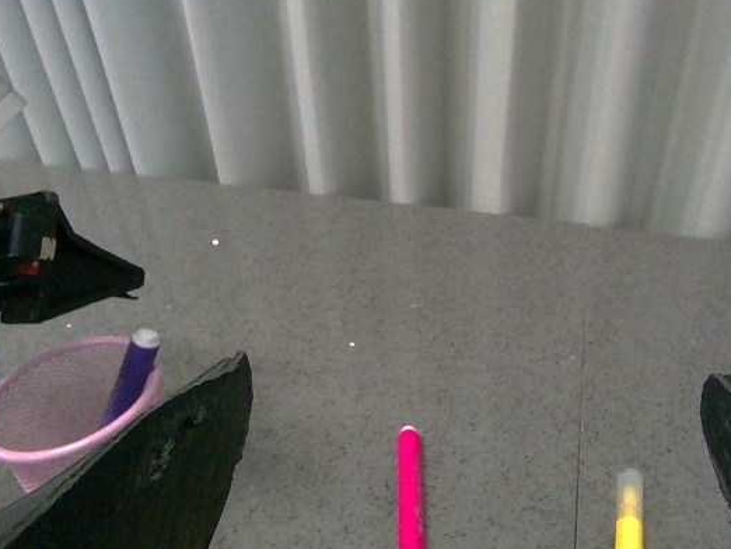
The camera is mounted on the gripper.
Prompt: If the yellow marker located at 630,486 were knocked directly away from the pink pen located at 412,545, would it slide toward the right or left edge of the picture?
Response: right

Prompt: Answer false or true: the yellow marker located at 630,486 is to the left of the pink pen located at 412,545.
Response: false

